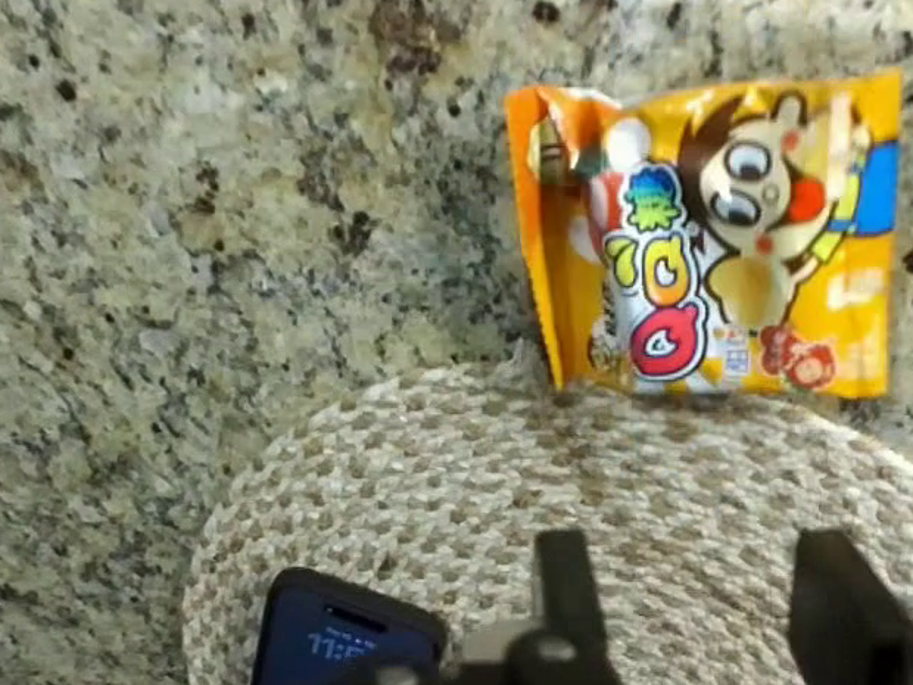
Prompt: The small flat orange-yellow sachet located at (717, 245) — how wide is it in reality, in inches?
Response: Around 4.1 in, I'd say.

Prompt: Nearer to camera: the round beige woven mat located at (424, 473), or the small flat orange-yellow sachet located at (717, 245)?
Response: It looks like the small flat orange-yellow sachet is nearer.

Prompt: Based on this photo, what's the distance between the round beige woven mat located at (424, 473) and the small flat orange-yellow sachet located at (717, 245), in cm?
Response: roughly 14.6 cm

